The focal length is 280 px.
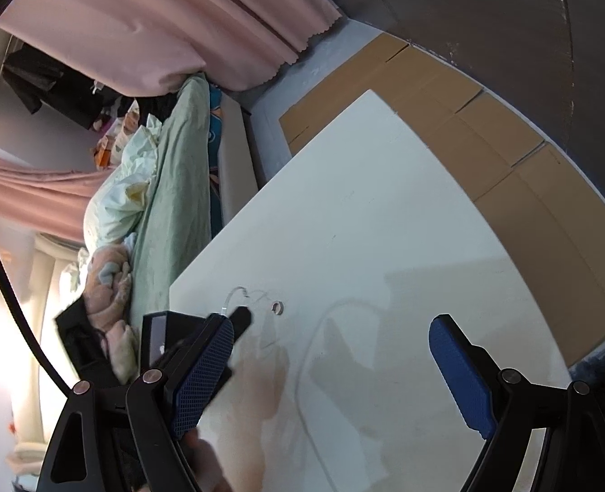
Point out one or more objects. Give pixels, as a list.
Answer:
- hoop (239, 299)

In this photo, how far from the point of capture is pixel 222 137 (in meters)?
1.008

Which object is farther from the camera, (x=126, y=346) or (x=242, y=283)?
(x=126, y=346)

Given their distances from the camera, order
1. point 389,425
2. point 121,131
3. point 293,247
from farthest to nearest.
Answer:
point 121,131, point 293,247, point 389,425

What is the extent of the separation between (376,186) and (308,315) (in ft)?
0.391

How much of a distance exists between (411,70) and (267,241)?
0.888 m

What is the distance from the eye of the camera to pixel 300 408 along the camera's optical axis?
0.205m

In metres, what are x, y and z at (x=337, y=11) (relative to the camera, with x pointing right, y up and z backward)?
(0.154, 1.270, -1.107)

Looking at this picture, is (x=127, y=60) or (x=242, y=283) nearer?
(x=242, y=283)

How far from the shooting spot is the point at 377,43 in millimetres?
959

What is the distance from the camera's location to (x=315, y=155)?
27.8 centimetres

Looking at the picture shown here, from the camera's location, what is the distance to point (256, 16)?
105.6 cm

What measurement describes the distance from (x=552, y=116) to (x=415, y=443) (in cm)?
65.7

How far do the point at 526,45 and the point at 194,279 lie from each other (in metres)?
0.718

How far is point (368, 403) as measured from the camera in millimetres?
167

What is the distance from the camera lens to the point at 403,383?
15.5cm

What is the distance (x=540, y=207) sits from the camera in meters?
0.430

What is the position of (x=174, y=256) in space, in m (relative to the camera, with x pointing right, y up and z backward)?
(-0.262, -0.022, -0.527)
